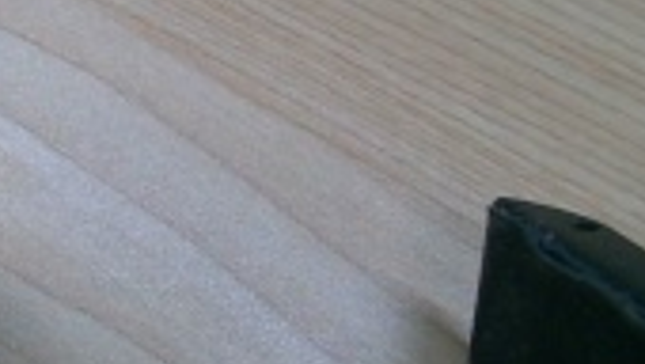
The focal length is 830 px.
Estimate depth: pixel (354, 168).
12 centimetres
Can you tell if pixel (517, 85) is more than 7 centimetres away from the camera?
yes
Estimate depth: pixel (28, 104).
12 centimetres
